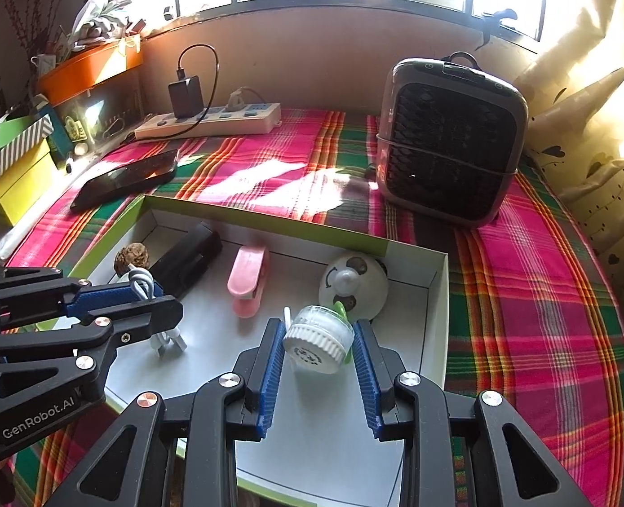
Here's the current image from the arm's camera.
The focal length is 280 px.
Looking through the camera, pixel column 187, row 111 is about 36.4 centimeters away.
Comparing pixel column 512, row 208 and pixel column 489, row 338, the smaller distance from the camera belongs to pixel column 489, row 338.
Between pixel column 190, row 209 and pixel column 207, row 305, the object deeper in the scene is pixel column 190, row 209.
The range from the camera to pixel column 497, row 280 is 17.9 centimeters.
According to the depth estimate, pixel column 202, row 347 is 14.9 centimeters from the camera.
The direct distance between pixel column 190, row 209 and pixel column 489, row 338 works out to 23.0 centimeters.
